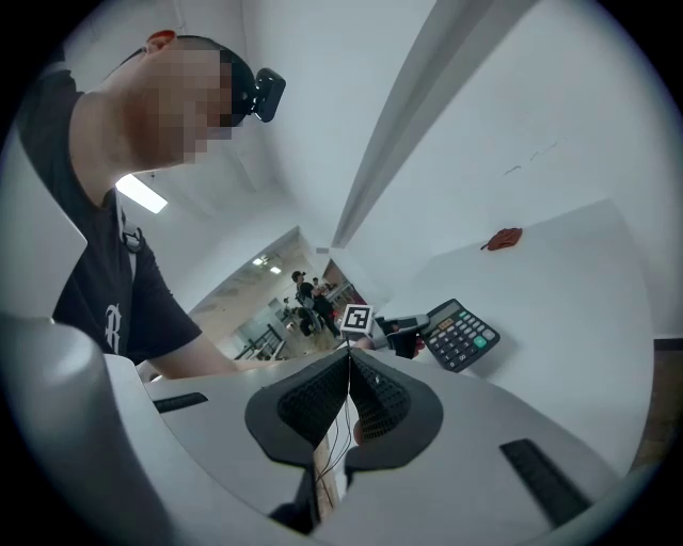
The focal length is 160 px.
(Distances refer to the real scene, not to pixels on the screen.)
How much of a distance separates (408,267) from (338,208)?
2.473 ft

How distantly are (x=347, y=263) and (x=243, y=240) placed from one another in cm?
156.1

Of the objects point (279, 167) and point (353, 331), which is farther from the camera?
point (279, 167)

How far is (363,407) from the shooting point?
81 millimetres

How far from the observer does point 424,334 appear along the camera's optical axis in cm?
29.9

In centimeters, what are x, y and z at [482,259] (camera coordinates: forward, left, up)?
(52.3, -54.9, 4.1)

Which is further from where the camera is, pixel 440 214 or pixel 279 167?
pixel 279 167

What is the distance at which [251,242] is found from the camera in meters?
2.143

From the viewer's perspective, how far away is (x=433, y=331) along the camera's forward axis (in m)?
0.290

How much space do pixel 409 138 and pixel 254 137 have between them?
1.832m

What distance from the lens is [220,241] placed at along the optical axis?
6.667 feet

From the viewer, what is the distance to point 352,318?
1.121 feet

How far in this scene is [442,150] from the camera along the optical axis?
0.489 meters

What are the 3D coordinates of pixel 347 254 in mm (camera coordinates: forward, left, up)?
(2299, -47, 226)

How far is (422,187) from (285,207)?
7.044ft

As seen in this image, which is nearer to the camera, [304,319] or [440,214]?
[440,214]

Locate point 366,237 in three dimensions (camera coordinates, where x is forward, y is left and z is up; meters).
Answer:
(1.545, -0.220, 0.320)

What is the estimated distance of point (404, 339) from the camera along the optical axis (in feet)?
1.043

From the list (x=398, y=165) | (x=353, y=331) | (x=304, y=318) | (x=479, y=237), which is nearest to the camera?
(x=353, y=331)

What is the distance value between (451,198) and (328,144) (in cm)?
72.6

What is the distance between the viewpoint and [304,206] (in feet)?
6.593

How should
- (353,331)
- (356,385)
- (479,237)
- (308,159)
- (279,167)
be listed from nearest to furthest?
(356,385) < (353,331) < (479,237) < (308,159) < (279,167)

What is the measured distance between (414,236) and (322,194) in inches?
33.43
